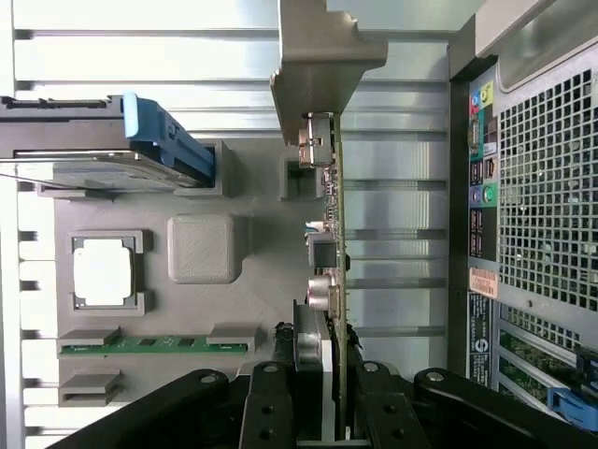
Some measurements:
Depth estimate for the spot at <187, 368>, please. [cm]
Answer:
28.8
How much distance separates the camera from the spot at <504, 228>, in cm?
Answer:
23.5
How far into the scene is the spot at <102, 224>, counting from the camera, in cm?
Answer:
28.6
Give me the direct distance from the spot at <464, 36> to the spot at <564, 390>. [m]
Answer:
0.226
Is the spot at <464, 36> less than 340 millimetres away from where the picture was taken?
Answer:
Yep.
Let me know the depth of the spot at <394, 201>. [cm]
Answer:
29.6
